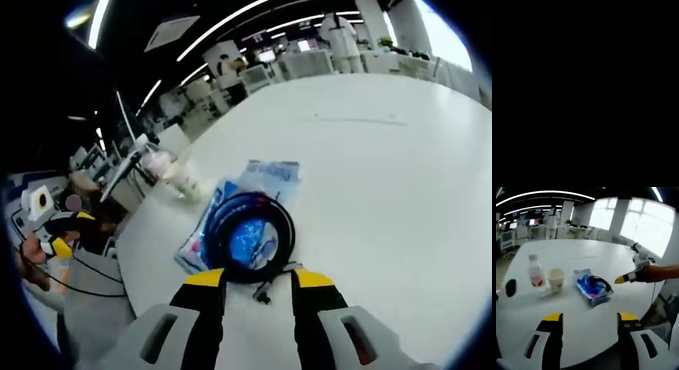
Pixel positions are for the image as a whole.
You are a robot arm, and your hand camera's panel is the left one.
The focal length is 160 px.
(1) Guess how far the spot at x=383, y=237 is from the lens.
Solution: ~13.1 centimetres
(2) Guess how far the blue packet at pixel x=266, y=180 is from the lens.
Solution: ~25.1 centimetres
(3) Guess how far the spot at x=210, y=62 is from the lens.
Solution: ~340.9 centimetres
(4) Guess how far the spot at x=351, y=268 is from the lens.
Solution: ~13.0 centimetres
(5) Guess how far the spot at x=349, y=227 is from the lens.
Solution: ~16.1 centimetres
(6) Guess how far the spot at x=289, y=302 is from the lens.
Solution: ~13.5 centimetres
